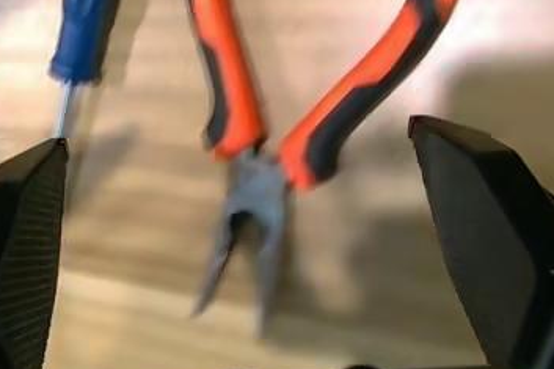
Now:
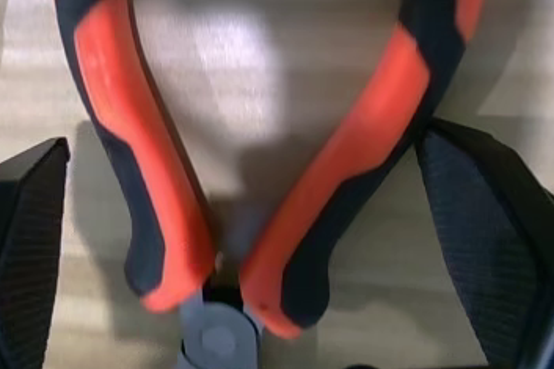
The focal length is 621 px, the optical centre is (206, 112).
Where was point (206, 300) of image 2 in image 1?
[258, 166]
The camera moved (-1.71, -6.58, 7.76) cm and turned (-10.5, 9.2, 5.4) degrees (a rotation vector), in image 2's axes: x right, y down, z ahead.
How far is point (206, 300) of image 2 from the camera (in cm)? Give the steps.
Same point in image 1: (258, 166)
Lens distortion: small
With the camera's turn undone = (258, 166) rotated by (10.5, -9.2, -5.4) degrees = (157, 51)
Disparity in y = 51 - 300 = -249 px
Pixels from centre = 51 - 112 = -61 px
Depth = (focal length * move down - pixels from centre * move ahead) / disparity = (621 * (-6.58) - (-61) * 7.76) / (-249) = (-4086.18 - (-473.36)) / (-249) = -3612.82 / (-249) = 14.5 cm
